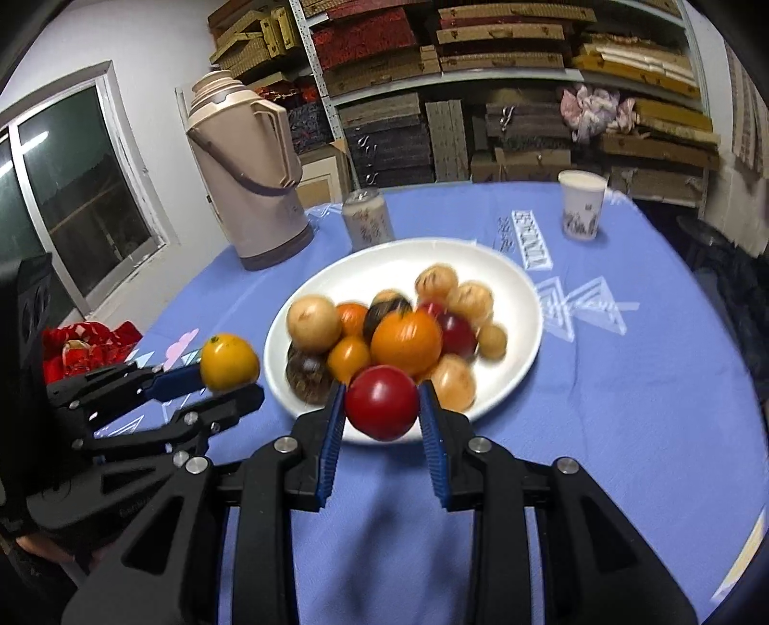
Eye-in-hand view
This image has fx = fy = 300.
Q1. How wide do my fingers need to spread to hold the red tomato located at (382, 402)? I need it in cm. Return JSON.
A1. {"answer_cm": 2.8}

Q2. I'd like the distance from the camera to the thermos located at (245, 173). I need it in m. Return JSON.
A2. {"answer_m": 0.386}

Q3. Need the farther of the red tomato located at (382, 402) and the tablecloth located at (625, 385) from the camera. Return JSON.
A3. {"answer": "tablecloth"}

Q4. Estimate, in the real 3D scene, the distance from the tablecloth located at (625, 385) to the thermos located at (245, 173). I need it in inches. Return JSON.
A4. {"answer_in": 21.1}

